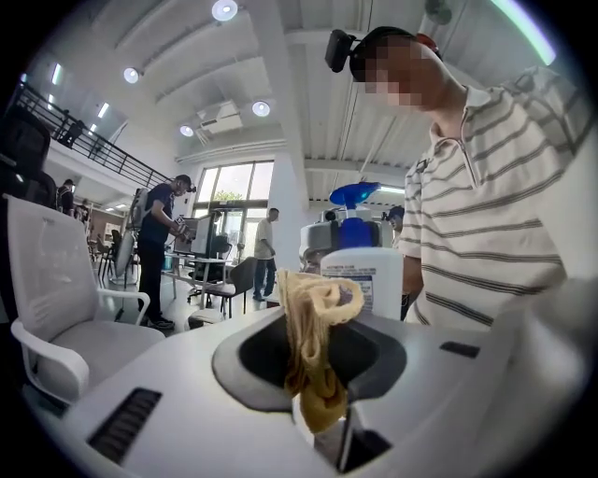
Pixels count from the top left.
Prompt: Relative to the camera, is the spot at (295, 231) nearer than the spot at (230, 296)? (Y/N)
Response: N

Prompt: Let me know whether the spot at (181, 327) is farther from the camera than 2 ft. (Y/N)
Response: Y

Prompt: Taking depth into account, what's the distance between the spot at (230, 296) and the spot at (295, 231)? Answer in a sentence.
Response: Between the spot at (230, 296) and the spot at (295, 231), the distance is 9.4 ft.

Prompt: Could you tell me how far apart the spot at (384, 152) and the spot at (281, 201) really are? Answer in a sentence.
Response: The estimated distance from the spot at (281, 201) to the spot at (384, 152) is 9.7 ft.

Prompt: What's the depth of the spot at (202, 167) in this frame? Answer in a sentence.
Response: Relative to the camera, the spot at (202, 167) sits at a depth of 15.7 ft.

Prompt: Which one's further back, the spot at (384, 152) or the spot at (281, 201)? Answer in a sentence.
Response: Between the spot at (384, 152) and the spot at (281, 201), the more distant from the lens is the spot at (281, 201).

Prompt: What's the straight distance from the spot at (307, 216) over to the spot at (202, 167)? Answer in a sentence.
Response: Going straight from the spot at (307, 216) to the spot at (202, 167) covers 16.1 ft.

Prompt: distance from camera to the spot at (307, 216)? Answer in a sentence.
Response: In this image, the depth of the spot at (307, 216) is roughly 13.2 ft.

